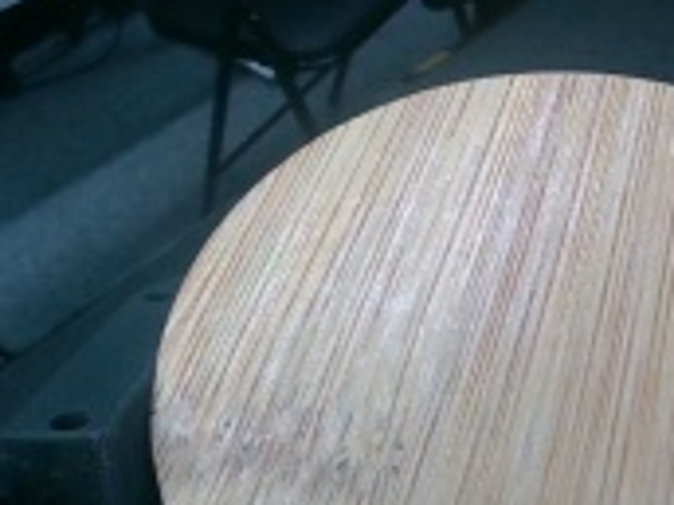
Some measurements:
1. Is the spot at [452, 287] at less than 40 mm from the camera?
No.
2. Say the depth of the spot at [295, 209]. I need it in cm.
~8.9 cm.
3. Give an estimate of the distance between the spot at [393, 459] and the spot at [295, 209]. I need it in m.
~0.030 m.
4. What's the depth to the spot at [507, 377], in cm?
~7.3 cm.
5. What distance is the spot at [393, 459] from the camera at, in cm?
~7.1 cm.
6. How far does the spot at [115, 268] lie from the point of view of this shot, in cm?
~177.9 cm.
